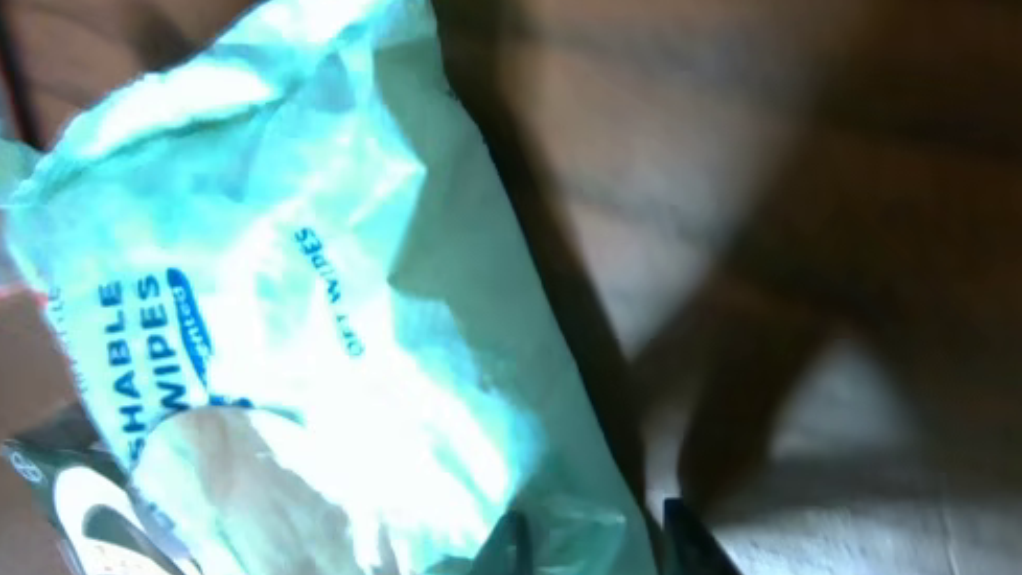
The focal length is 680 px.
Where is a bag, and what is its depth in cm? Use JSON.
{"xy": [264, 239], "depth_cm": 7.4}
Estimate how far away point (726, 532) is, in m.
0.097
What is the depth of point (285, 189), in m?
0.073
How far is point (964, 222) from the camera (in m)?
0.066
